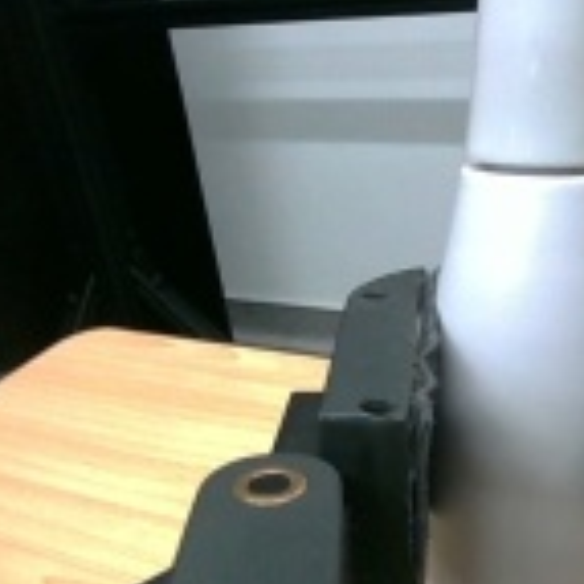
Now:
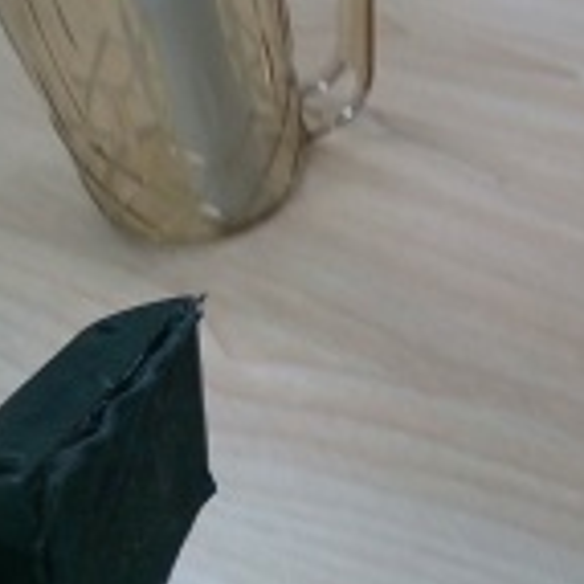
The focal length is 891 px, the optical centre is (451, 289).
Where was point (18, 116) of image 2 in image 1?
out of view
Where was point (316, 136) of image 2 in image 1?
out of view
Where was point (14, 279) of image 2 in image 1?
out of view
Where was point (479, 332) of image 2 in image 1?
out of view
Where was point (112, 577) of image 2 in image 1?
on the gripper
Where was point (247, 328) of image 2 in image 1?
out of view
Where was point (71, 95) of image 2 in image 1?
out of view
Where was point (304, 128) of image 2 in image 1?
out of view
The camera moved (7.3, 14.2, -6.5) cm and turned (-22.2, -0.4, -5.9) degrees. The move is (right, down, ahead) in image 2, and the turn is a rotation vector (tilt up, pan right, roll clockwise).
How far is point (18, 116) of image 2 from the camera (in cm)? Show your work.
In image 1: out of view, so can't triangulate
Estimated depth ≈ 32.1 cm
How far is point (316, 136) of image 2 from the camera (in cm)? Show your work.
In image 1: out of view, so can't triangulate
Estimated depth ≈ 29.9 cm
